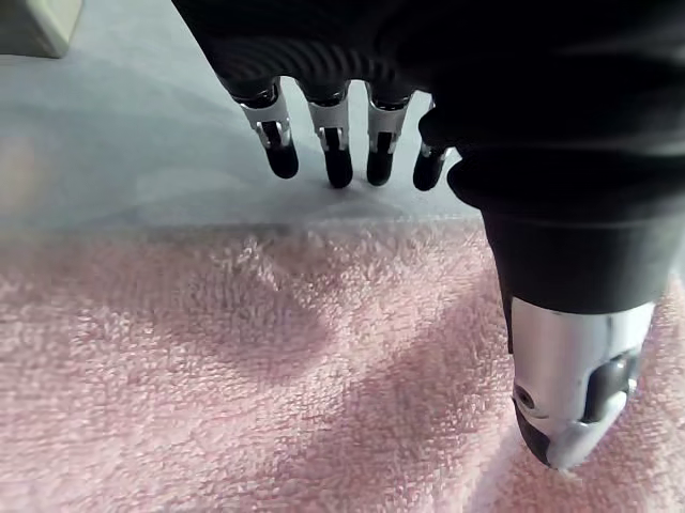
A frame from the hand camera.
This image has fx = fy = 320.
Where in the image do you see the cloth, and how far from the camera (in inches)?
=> (214,375), 4.5 inches
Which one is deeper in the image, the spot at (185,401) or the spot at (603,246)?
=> the spot at (185,401)
